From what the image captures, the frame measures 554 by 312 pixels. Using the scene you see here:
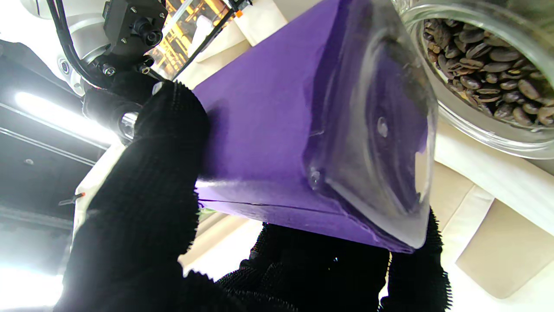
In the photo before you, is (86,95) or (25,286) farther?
(25,286)

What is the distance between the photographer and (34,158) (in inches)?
71.90

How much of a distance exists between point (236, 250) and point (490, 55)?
57.8 centimetres

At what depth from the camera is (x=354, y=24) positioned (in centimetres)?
6.3

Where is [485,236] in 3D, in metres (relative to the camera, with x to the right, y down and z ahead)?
(0.306, 0.101, 0.333)

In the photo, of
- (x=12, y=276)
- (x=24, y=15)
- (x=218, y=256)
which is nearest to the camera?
(x=24, y=15)

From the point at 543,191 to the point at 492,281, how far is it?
0.460 ft

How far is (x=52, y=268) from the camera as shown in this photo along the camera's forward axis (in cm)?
184.7

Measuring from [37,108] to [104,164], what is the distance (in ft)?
4.654

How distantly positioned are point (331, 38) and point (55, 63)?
0.841 ft

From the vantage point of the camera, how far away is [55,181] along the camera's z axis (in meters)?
1.958

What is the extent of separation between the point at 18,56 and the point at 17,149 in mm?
677

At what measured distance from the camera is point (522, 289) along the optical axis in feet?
0.947

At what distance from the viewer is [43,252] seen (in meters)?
1.821

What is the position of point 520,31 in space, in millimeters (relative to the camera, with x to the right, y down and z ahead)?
(81, -44, 75)

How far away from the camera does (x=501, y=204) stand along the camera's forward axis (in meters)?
0.337

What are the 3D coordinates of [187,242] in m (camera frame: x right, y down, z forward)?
(-0.024, 0.022, 0.068)

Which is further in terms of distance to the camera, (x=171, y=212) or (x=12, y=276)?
(x=12, y=276)

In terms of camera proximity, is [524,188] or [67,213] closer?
[524,188]

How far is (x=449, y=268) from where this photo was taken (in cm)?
33.9

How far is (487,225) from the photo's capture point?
33.6 cm

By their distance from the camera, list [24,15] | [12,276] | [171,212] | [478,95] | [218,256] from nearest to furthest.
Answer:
[171,212] < [478,95] < [24,15] < [218,256] < [12,276]

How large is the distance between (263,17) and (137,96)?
2.843 feet
